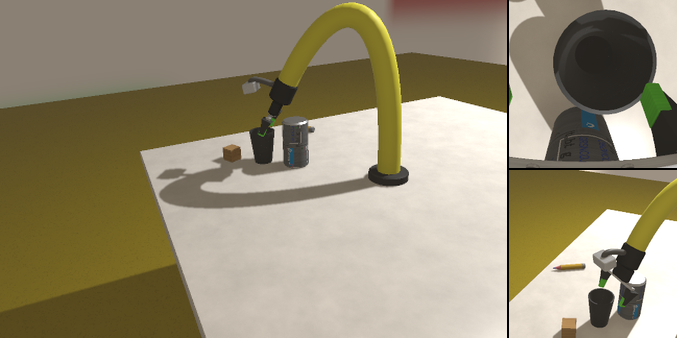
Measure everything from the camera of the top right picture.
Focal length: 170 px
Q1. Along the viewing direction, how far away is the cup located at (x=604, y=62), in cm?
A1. 19.1 cm

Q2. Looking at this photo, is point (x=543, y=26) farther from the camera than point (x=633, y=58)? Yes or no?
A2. Yes

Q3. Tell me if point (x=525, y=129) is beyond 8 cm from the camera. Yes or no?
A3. Yes

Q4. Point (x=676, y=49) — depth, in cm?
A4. 20.0 cm

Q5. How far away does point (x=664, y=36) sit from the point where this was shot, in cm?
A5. 19.5 cm

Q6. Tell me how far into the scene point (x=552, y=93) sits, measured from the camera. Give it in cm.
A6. 19.8 cm

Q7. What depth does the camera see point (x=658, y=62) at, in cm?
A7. 20.2 cm

